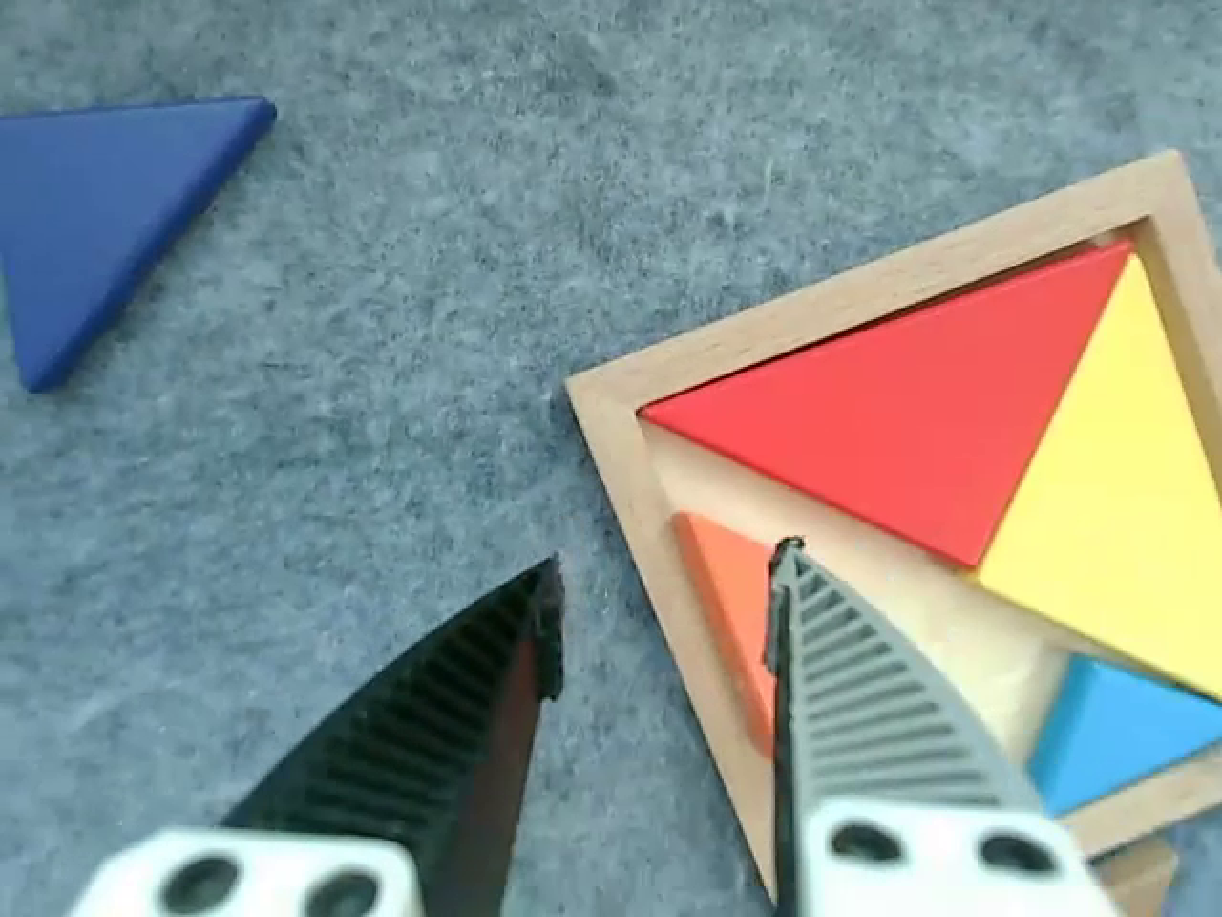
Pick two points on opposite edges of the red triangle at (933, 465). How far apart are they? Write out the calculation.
Actual size ≈ 4.7 cm
Endpoints: (883, 321), (968, 564)
Size in pixels = sqrt((968 - 883)^2 + (564 - 321)^2) = 257 px
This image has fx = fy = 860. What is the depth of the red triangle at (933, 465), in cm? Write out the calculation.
Depth = focal length * actual size / size in pixels = 860 * 4.7 / 257 = 15.7 cm
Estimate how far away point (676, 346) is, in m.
0.16
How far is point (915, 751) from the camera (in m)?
0.09
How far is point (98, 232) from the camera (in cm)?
14.8
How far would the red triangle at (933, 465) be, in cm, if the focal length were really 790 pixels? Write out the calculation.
Depth = focal length * actual size / size in pixels = 790 * 4.7 / 257 = 14.4 cm
